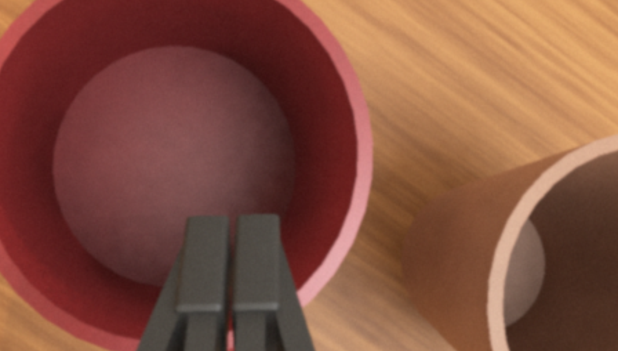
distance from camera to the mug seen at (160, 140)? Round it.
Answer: 24 centimetres
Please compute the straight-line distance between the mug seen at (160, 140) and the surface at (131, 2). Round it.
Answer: 7 centimetres
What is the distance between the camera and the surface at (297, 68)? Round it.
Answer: 19 centimetres
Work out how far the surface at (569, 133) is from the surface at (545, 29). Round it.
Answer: 3 centimetres
